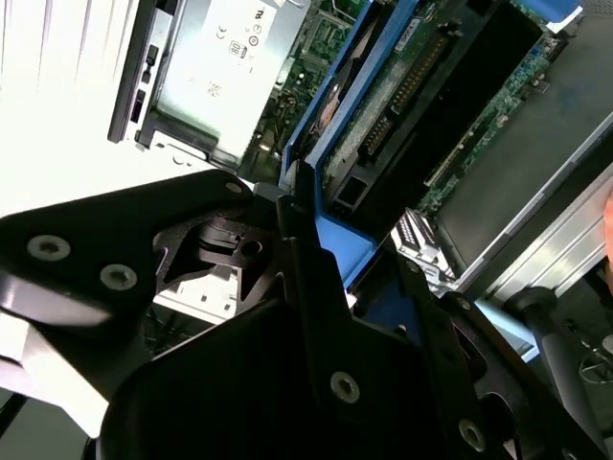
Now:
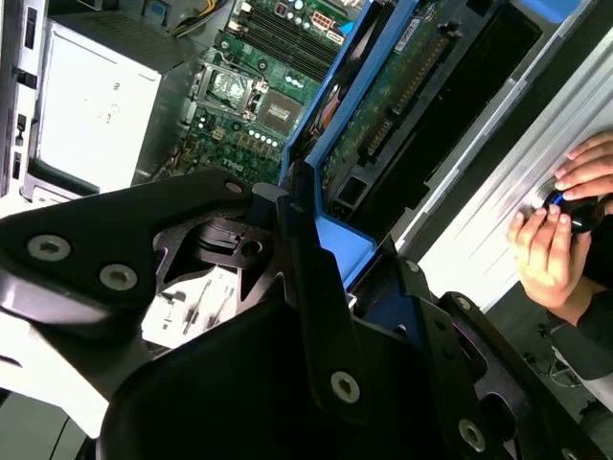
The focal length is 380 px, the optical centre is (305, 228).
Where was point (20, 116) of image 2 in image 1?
[152, 47]
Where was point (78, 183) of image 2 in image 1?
[197, 129]
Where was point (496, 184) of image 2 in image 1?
hidden
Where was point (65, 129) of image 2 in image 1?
[194, 66]
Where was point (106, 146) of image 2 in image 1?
[236, 85]
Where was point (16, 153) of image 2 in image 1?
[140, 92]
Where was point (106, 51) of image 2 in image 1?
out of view
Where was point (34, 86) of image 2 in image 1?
[173, 13]
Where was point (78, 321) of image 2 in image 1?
on the gripper
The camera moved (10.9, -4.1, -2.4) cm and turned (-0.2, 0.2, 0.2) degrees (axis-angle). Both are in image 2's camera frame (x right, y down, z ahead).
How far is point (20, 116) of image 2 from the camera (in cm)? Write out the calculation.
Match in image 1: (152, 47)
Lens distortion: small
With the camera's turn undone = (152, 47) rotated by (0.2, -0.2, -0.2) degrees = (150, 46)
Shift in x = 150 − 20 = 130 px
Pixels from centre = 150 − 305 = -155 px
Depth = (focal length × move right − pixels from centre × move ahead) ÷ shift = (380 × 10.9 − (-155) × (-2.4)) ÷ 130 = (4142 − 372) ÷ 130 = 3770 ÷ 130 = 29.0 cm
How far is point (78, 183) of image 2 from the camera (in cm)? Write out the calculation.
Match in image 1: (197, 129)
Lens distortion: small
With the camera's turn undone = (197, 129) rotated by (0.2, -0.2, -0.2) degrees = (195, 128)
Shift in x = 195 − 78 = 117 px
Pixels from centre = 195 − 305 = -110 px
Depth = (focal length × move right − pixels from centre × move ahead) ÷ shift = (380 × 10.9 − (-110) × (-2.4)) ÷ 117 = (4142 − 264) ÷ 117 = 3878 ÷ 117 = 33.1 cm
